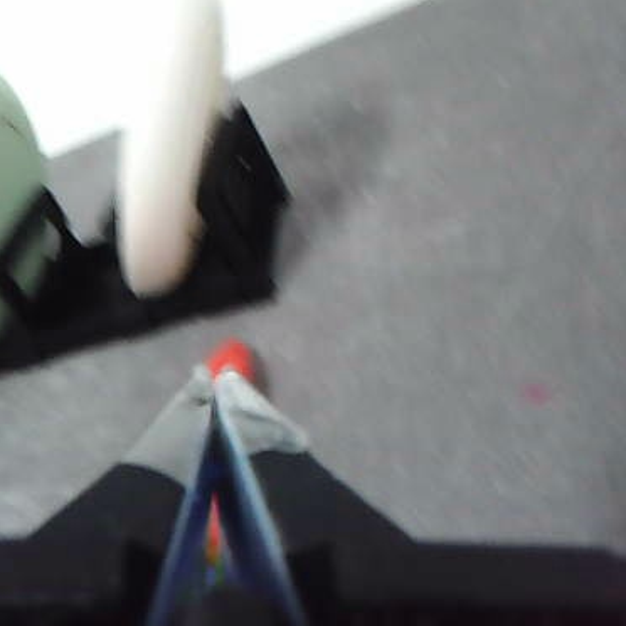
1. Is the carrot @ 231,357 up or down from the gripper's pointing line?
down
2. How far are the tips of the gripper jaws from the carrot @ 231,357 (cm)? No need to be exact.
27 centimetres
